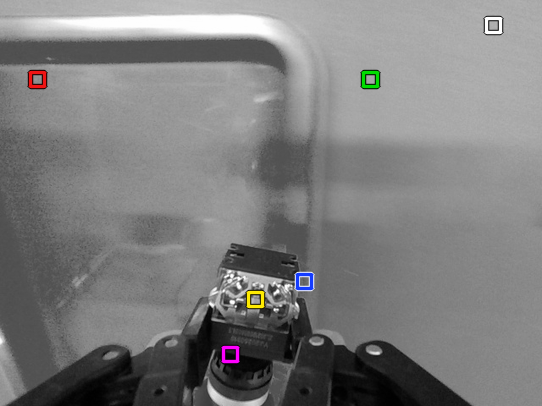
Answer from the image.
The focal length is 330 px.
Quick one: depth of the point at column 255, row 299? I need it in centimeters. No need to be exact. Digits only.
13
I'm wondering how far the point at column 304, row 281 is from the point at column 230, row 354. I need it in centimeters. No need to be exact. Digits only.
13
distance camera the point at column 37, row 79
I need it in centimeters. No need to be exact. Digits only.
23
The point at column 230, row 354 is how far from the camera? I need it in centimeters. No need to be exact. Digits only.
14
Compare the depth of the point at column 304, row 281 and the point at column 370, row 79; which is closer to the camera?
point at column 370, row 79
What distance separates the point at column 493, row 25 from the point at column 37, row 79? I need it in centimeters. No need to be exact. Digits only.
31
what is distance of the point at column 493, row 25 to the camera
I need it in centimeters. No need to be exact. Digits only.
21
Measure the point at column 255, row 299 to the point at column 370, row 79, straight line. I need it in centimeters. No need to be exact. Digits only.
17
